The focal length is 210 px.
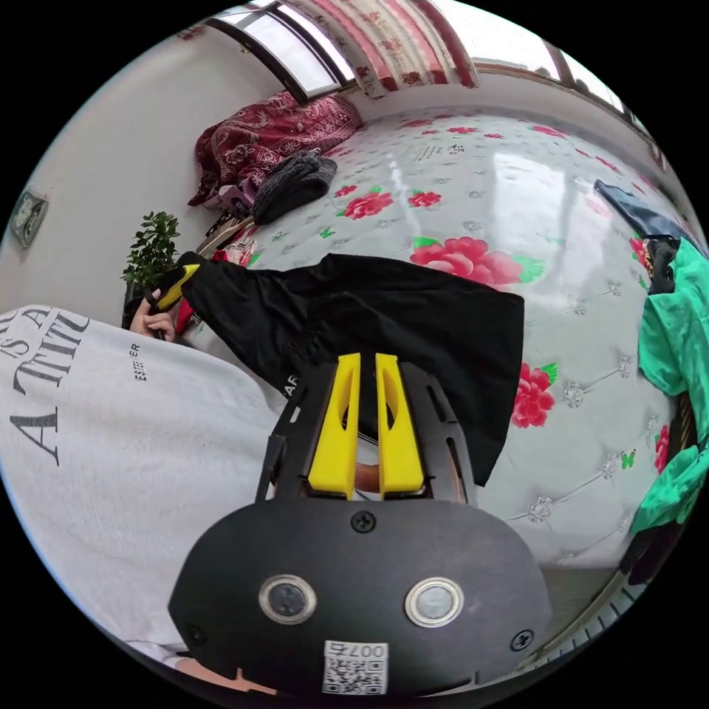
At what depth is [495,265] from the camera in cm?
29.8

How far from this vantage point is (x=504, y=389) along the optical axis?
0.236 metres

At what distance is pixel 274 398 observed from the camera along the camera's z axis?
378 millimetres

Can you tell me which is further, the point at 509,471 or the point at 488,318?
the point at 488,318

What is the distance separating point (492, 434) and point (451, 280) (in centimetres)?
25.0

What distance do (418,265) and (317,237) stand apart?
1.193ft

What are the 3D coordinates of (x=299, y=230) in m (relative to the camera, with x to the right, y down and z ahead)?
(-0.197, -0.458, 0.628)

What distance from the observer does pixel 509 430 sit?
0.218m

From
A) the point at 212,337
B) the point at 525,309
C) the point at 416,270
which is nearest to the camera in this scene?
the point at 525,309

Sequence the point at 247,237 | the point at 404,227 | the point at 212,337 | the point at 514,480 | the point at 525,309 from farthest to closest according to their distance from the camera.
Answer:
the point at 247,237 → the point at 212,337 → the point at 404,227 → the point at 525,309 → the point at 514,480

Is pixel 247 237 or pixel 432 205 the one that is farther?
pixel 247 237

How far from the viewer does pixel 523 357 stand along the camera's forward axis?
0.780 ft

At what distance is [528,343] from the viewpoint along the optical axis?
239mm

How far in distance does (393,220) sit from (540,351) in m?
0.442

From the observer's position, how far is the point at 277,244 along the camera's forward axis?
2.165 feet

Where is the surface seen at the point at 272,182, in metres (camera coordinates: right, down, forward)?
(-0.363, -0.779, 0.656)

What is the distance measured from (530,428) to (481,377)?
0.101 meters

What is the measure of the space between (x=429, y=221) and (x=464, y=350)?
1.095 feet

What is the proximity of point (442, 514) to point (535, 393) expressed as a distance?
0.919 feet

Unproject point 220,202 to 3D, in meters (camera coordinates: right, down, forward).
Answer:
(-0.958, -1.122, 1.018)

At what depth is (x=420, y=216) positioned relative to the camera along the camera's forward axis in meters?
0.416

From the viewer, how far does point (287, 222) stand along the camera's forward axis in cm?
70.5

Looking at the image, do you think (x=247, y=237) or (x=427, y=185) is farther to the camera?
(x=247, y=237)
